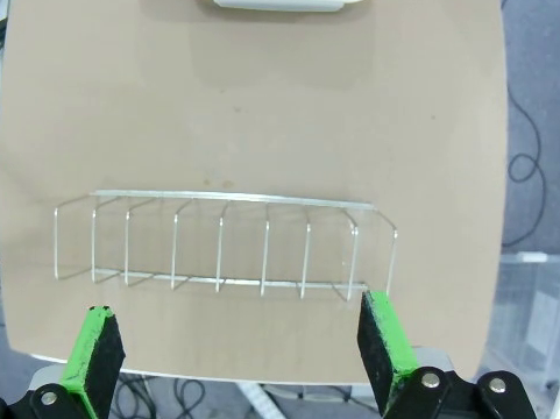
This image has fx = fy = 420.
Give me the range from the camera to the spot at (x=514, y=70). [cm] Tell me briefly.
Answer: It's 132 cm away.
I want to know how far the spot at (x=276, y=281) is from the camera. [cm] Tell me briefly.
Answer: The spot at (x=276, y=281) sits about 45 cm away.
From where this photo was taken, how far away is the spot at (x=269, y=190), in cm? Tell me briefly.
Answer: I'd say 44 cm.
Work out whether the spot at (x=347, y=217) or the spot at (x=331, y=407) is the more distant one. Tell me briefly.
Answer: That's the spot at (x=331, y=407).
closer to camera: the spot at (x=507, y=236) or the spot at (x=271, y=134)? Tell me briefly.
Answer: the spot at (x=271, y=134)
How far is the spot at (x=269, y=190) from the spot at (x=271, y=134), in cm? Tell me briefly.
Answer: Around 6 cm, point to point.
